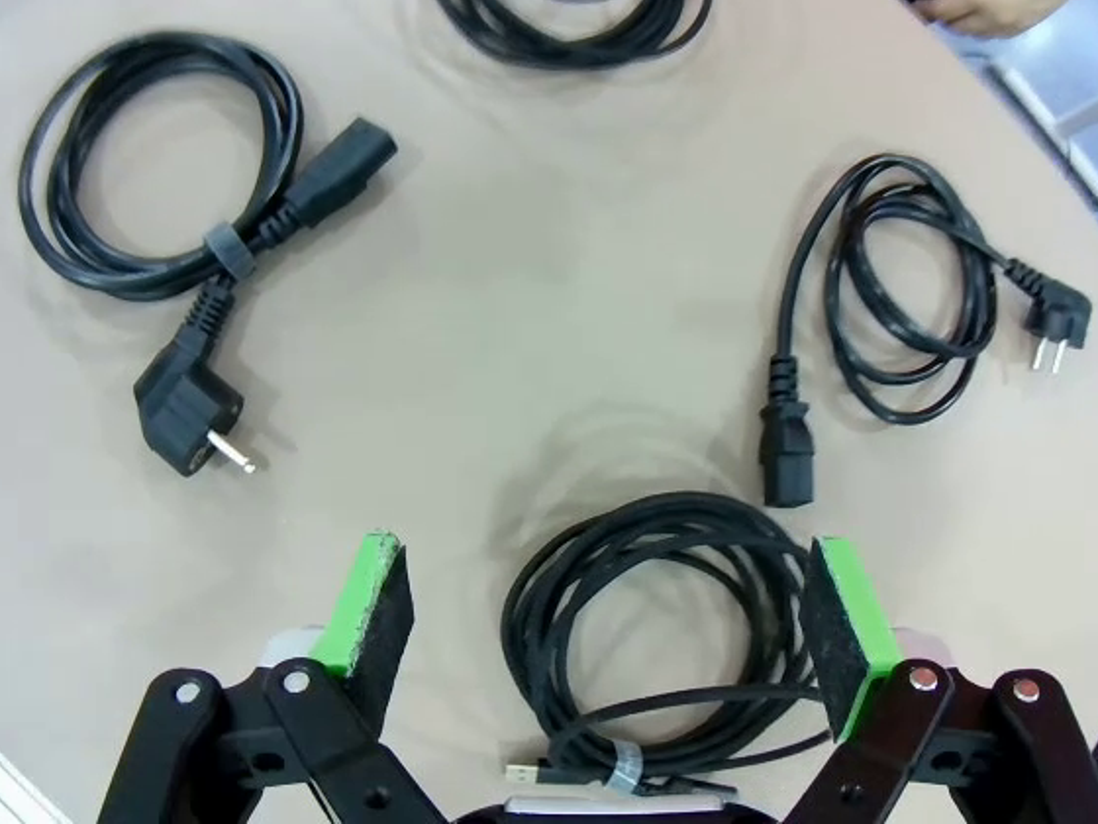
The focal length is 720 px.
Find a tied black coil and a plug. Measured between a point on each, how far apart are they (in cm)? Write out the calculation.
Tied black coil: at (728, 540), depth ≈ 26.7 cm
Plug: at (785, 430), depth ≈ 27.8 cm
Gap across the image ≈ 4.8 cm
Depth gap = 27.8 − 26.7 = 1.1 cm
Straight-line distance = √(gap across the image² + depth gap²) = √(4.8² + 1.1²) = 4.9 cm
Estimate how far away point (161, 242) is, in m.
0.257
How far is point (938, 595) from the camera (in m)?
0.306
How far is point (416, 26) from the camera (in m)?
0.290
